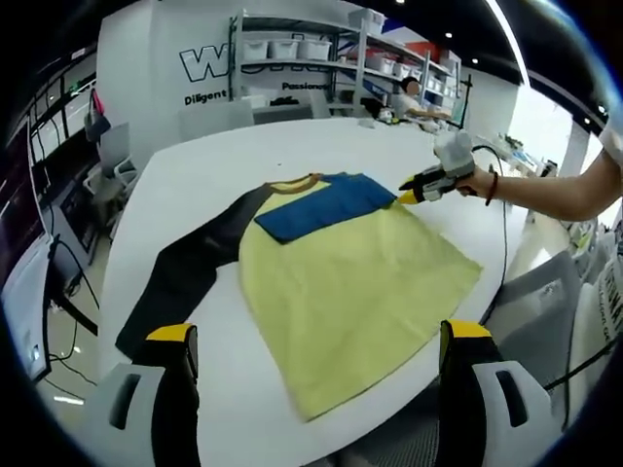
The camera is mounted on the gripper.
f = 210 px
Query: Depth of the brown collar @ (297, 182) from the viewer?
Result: about 478 mm
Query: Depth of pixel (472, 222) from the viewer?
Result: about 409 mm
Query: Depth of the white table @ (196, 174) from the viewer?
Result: about 522 mm
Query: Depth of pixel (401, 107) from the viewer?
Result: about 2016 mm
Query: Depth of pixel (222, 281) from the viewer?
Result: about 268 mm
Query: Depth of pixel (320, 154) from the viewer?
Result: about 639 mm
